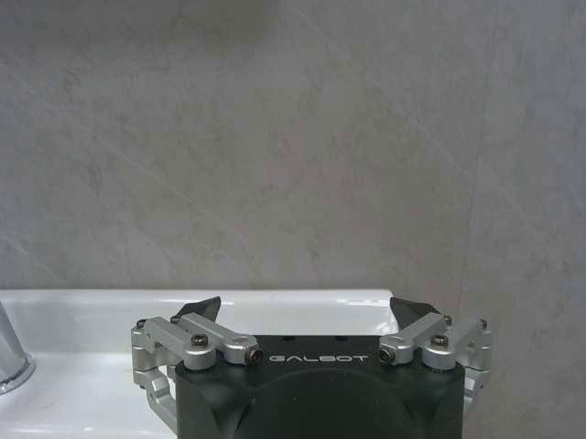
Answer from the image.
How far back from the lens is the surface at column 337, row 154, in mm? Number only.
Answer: 342
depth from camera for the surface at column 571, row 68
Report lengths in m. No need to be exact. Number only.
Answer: 0.31
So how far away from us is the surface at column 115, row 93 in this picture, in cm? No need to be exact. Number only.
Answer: 33
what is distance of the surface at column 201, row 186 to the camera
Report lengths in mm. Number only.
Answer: 359
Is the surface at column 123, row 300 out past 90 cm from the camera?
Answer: No.
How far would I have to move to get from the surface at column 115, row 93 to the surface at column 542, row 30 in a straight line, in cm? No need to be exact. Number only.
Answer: 38
